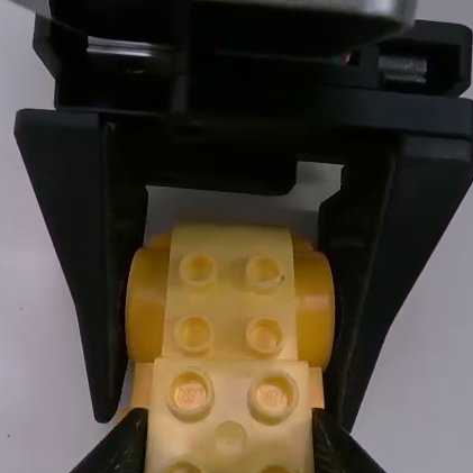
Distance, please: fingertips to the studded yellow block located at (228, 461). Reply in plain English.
That's about 0.012 metres.
